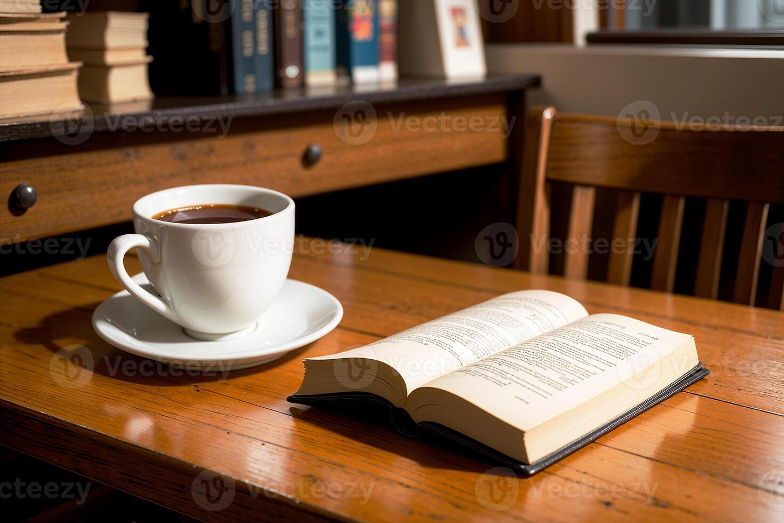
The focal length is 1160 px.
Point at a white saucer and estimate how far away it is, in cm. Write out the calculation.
Location: (241, 353)
Endpoints: (100, 334), (342, 317)
Size in pixels = sqrt((342 - 100)**2 + (334 - 317)**2) = 243 px
Physical size ~ 15.2 cm
Distance = focal length * physical size / size in pixels = 1160 * 15.2 / 243 = 72.6 cm
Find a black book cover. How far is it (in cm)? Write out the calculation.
Location: (482, 448)
Endpoints: (291, 401), (708, 372)
Size in pixels = sqrt((708 - 291)**2 + (401 - 372)**2) = 418 px
Physical size ~ 22.1 cm
Distance = focal length * physical size / size in pixels = 1160 * 22.1 / 418 = 61.3 cm
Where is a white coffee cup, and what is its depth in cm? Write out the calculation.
Location: (209, 259)
Endpoints: (109, 268), (291, 252)
Size in pixels = sqrt((291 - 109)**2 + (268 - 252)**2) = 183 px
Physical size ~ 10.9 cm
Distance = focal length * physical size / size in pixels = 1160 * 10.9 / 183 = 69.1 cm
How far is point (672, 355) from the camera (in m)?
0.66
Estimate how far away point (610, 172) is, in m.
0.94
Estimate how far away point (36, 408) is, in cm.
65.1
